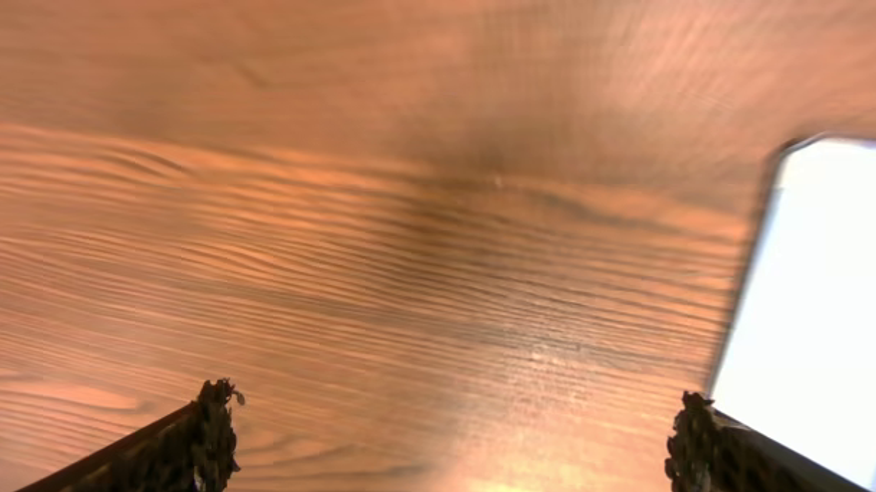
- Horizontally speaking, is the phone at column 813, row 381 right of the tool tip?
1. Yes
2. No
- 1
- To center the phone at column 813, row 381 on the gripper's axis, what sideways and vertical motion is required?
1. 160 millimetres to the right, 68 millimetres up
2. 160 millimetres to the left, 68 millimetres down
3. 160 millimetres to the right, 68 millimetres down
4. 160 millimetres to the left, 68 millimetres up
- 3
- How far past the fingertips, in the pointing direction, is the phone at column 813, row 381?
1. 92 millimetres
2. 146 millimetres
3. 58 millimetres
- 1
